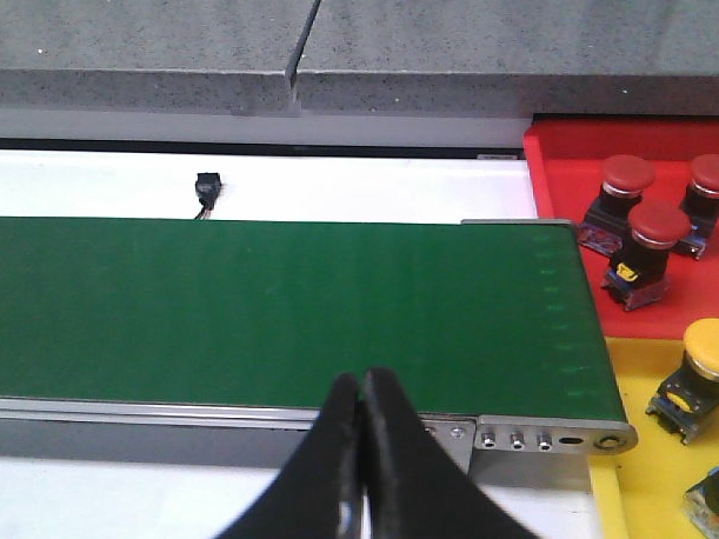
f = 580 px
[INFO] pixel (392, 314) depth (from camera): 35.1 centimetres
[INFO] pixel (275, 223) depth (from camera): 41.1 centimetres
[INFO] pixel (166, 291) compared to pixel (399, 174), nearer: pixel (166, 291)
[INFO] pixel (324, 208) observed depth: 52.8 centimetres
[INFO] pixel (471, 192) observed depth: 53.5 centimetres
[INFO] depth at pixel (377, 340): 33.9 centimetres
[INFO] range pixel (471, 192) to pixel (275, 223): 20.8 centimetres
